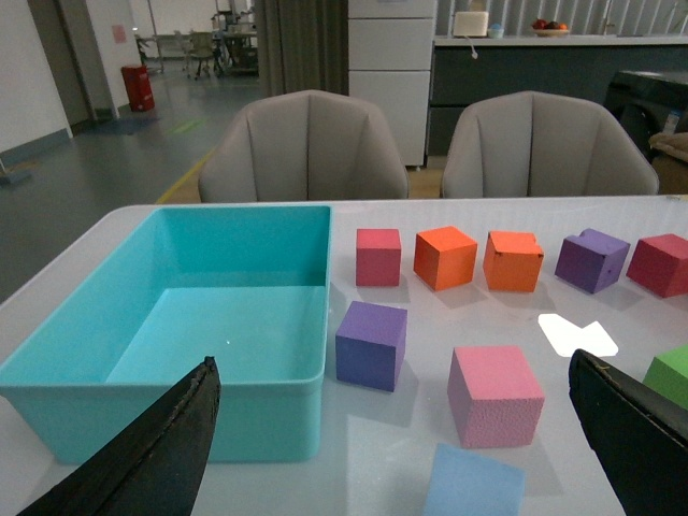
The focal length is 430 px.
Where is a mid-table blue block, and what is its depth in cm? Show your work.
Pixel: (591, 257)
Endpoints: (561, 250), (621, 271)
Apparent span = sqrt((621 - 561)^2 + (271 - 250)^2) = 64 px
Real span ≈ 8.2 cm
Distance from the camera = focal length * real span / apparent span = 430 * 8.2 / 64 = 55.1 cm
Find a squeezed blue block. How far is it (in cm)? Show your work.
Pixel: (371, 333)
Endpoints: (363, 385), (376, 306)
Apparent span = sqrt((376 - 363)^2 + (385 - 306)^2) = 80 px
Real span ≈ 7.9 cm
Distance from the camera = focal length * real span / apparent span = 430 * 7.9 / 80 = 42.5 cm
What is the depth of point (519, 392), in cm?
33.5
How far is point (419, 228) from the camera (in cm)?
74.7
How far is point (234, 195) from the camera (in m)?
1.008
